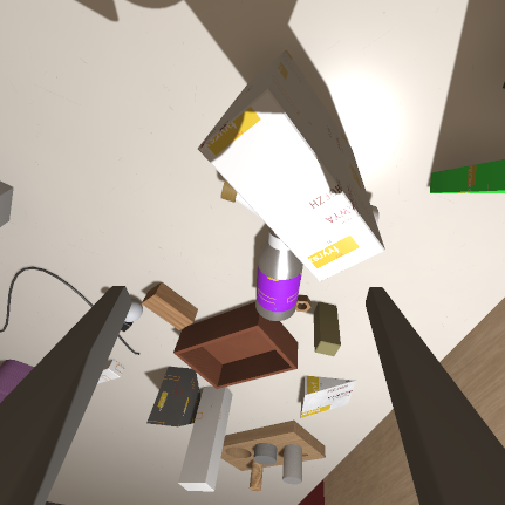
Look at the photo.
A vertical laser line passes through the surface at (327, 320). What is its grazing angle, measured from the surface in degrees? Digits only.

0

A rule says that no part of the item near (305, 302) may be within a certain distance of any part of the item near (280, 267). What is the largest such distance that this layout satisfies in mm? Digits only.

7

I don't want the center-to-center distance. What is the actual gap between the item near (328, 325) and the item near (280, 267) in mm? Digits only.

31

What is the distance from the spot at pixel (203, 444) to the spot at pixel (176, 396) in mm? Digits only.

78

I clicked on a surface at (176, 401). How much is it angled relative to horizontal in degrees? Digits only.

90

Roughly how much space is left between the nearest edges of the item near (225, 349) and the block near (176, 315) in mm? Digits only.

16

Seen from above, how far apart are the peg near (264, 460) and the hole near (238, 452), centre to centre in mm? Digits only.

68

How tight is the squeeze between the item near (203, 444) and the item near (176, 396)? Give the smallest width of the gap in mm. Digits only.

9

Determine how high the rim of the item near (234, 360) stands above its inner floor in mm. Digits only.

35

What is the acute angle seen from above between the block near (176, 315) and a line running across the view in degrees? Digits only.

47

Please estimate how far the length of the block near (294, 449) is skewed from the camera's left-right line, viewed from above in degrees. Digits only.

36

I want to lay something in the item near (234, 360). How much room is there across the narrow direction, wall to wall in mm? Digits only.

86

